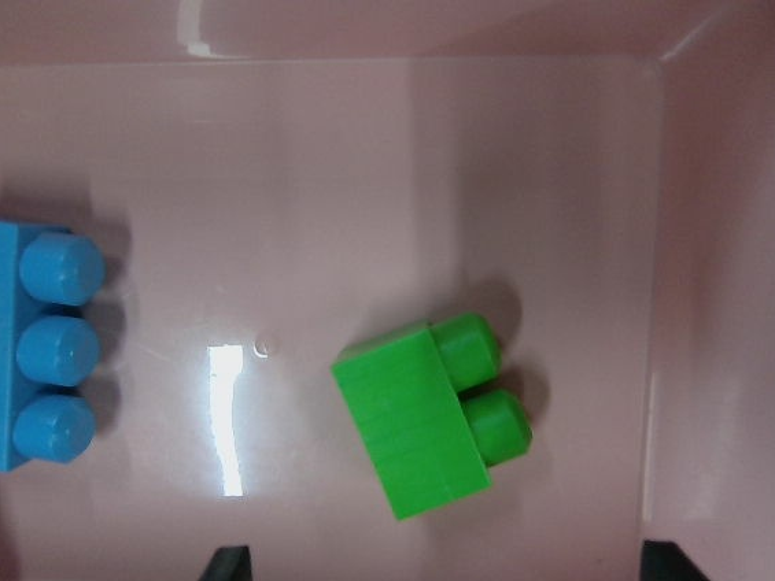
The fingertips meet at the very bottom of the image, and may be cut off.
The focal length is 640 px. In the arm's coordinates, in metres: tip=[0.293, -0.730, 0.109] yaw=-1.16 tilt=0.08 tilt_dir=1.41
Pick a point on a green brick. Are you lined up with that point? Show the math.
Green brick: at (425, 419)
Going straight down, the gripper lands at: (442, 475)
Gap right in the image ≈ -0.005 m
Gap up in the image ≈ 0.021 m
Image right, in the arm's axes = (cos(yaw), sin(yaw)) = (cos(-1.16), sin(-1.16)) = (0.399, -0.917)
Image up, in the arm's axes = (-sin(yaw), cos(yaw)) = (0.917, 0.399)
Move = gap right × image right + gap up × image up = -0.005 × (0.399, -0.917) + 0.021 × (0.917, 0.399) = (0.017, 0.013) m
New position = tip + move = (0.293, -0.730) + (0.017, 0.013) = (0.310, -0.717) m
Distance to move = √(0.017² + 0.013²) = 0.021 m
Lined up (within 0.02 m)? 0.021 ≥ 0.02, so no
